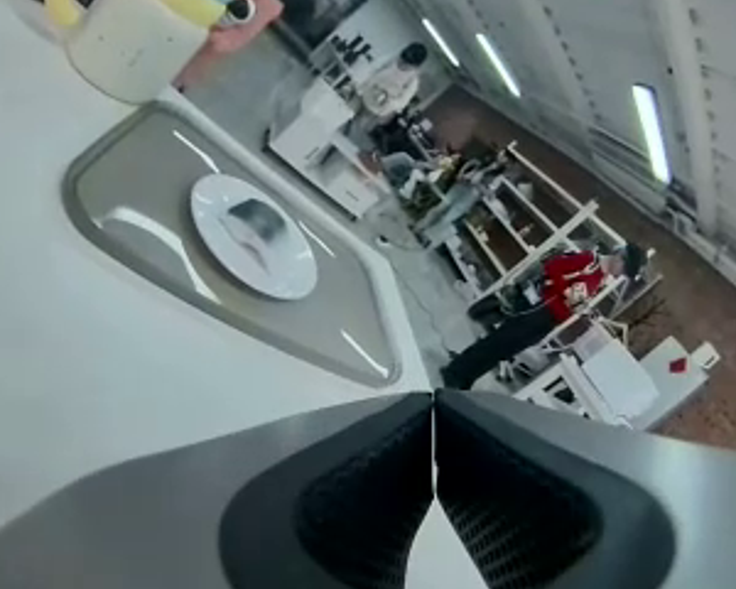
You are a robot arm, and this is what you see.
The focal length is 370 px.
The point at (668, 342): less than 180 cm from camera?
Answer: No
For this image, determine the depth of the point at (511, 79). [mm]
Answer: Approximately 3547 mm
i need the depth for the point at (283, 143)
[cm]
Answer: Approximately 253.7 cm
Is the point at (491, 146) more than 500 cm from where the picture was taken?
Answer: No
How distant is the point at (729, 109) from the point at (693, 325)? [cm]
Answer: Approximately 219.2 cm
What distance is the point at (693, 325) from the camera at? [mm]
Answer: Approximately 2988 mm
